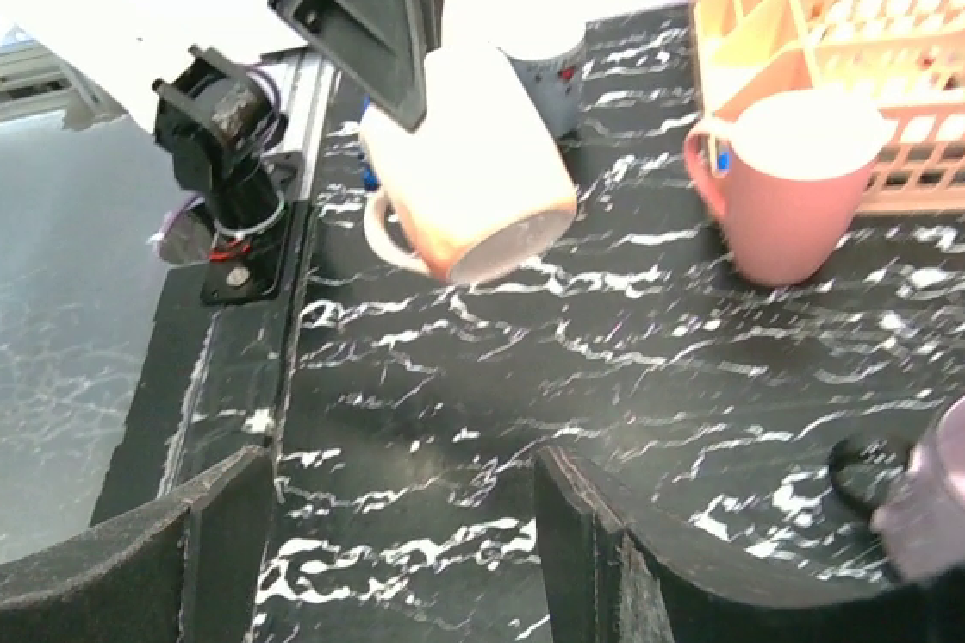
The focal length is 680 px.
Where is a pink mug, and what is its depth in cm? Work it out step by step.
Position in the image: (805, 147)
Opposite edges: (761, 99), (837, 246)
Span in pixels = √((837 - 761)² + (246 - 99)²) = 165 px
Real span ≈ 10.6 cm
Depth = focal length × real span / span in pixels = 680 × 10.6 / 165 = 43.7 cm
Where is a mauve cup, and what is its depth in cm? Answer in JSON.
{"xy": [931, 514], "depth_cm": 29.7}
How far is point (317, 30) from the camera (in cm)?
32.1
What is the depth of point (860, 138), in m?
0.395
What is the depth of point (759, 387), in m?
0.426
